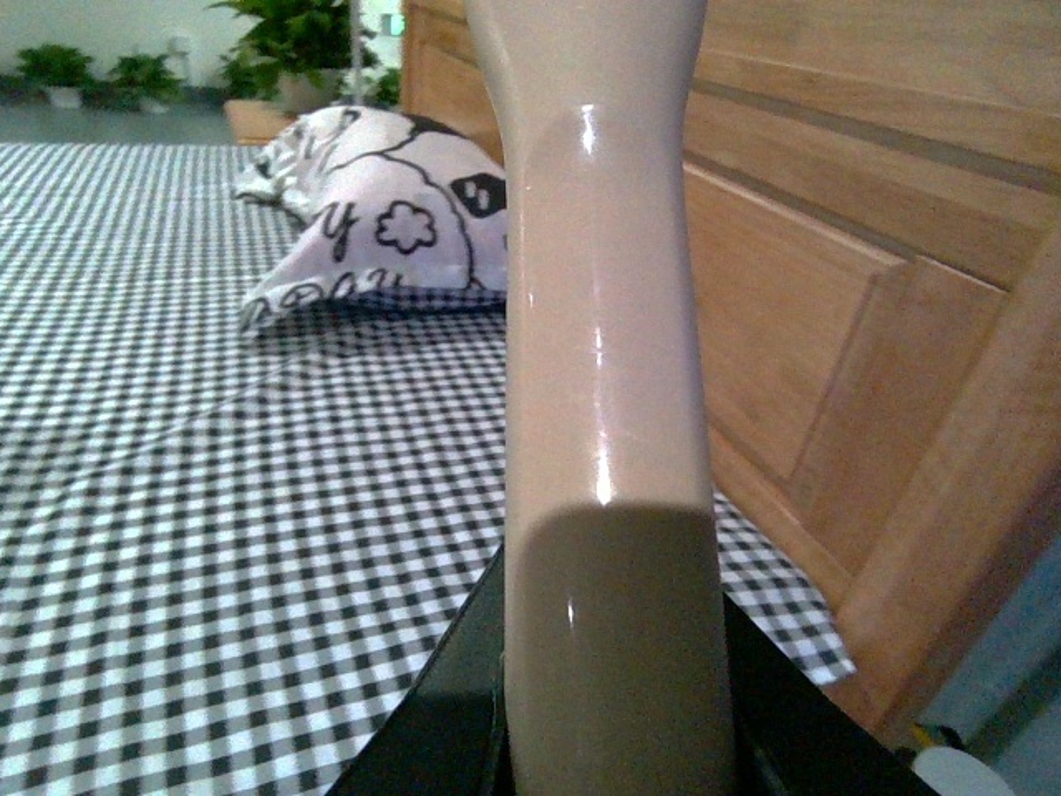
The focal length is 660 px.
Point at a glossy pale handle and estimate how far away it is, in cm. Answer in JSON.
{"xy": [617, 697], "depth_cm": 6.3}
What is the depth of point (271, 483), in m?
0.515
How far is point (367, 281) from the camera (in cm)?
70.2
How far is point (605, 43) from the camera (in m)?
0.090
